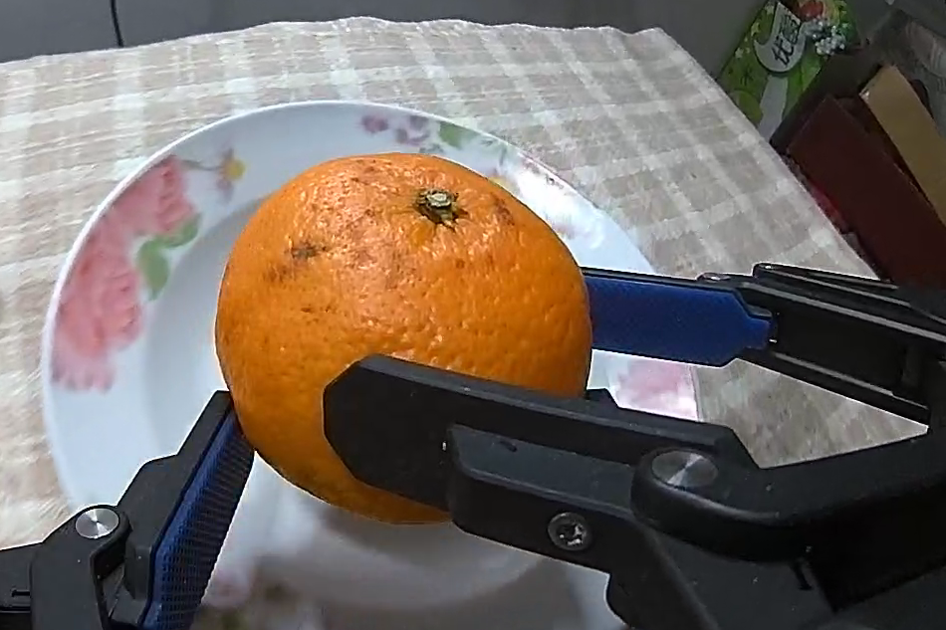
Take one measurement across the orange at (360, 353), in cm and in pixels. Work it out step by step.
Actual size ≈ 6.1 cm
Opposite edges: (255, 449), (522, 205)
Apparent size = sqrt((522 - 255)^2 + (449 - 205)^2) = 362 px
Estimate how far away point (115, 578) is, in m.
0.065
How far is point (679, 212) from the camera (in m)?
0.268
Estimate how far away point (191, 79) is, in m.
0.240
